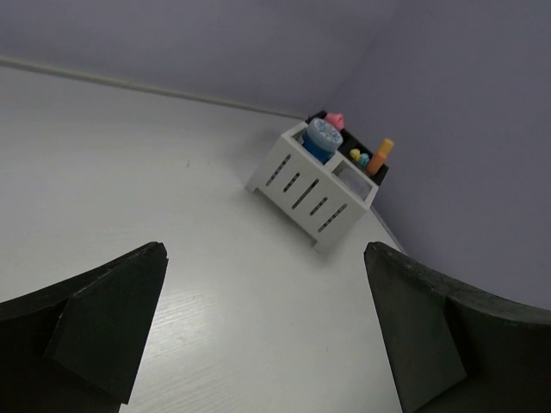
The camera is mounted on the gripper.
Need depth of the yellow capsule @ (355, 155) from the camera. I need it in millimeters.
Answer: 653 mm
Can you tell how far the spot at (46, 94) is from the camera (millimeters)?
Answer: 504 mm
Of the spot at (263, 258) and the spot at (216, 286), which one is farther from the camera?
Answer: the spot at (263, 258)
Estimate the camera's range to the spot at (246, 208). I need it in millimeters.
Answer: 587 mm
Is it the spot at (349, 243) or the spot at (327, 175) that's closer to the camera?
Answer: the spot at (327, 175)
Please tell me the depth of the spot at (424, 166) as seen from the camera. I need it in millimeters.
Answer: 801 mm
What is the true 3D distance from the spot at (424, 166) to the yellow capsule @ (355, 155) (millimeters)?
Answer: 250 mm
